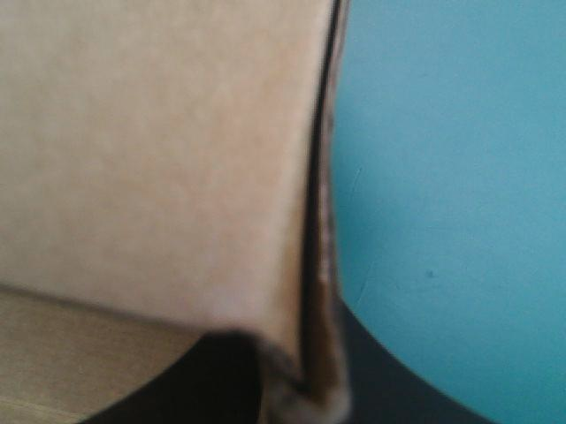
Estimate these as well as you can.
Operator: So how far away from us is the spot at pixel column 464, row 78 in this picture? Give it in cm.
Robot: 22.1
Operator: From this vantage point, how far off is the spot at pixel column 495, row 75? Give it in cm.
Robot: 21.9
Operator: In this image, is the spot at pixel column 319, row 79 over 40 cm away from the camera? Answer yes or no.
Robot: no
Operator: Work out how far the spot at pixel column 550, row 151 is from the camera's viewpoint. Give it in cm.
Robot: 21.9
